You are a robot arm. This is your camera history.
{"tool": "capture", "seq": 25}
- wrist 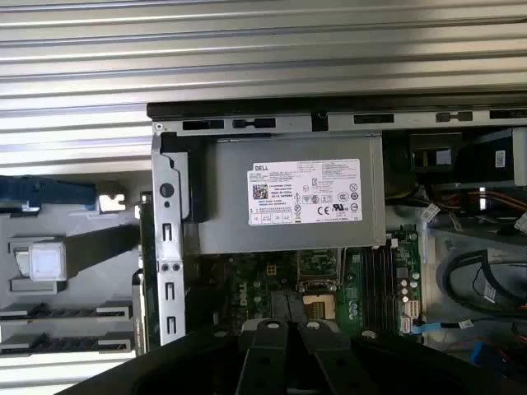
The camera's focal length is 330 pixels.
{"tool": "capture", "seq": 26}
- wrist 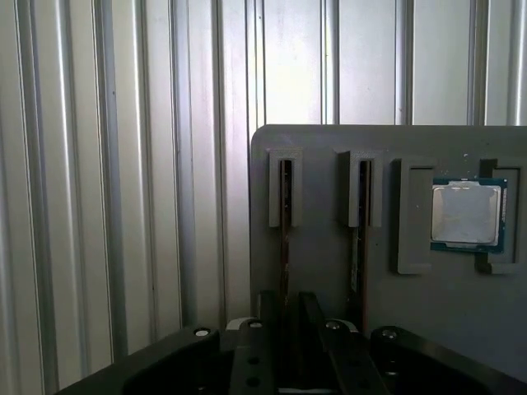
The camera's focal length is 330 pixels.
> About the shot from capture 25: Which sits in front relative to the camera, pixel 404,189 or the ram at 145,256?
the ram at 145,256
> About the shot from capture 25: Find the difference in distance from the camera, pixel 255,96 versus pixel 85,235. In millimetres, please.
99 millimetres
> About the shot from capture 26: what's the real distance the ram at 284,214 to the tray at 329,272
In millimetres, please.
44 millimetres
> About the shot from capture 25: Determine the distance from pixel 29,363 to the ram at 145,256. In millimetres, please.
231 millimetres
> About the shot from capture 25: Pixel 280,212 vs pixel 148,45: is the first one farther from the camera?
no
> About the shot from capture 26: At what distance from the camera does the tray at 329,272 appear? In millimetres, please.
170 millimetres
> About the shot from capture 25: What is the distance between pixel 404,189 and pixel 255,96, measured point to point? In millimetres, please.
201 millimetres
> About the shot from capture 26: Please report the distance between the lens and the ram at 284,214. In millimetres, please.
151 millimetres
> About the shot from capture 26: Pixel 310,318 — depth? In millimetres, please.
122 millimetres
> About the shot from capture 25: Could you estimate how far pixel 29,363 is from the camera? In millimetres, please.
379 millimetres
